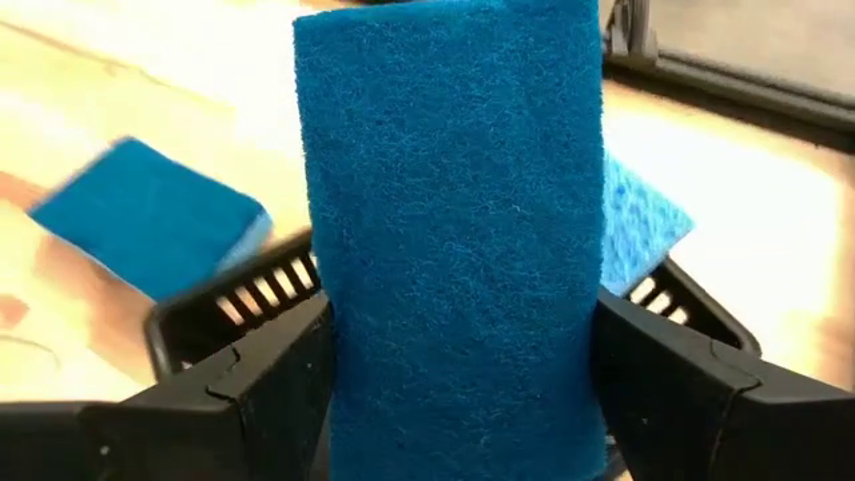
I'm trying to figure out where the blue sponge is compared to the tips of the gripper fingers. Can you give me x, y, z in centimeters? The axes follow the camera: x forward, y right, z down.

(-2.6, -0.5, -2.1)

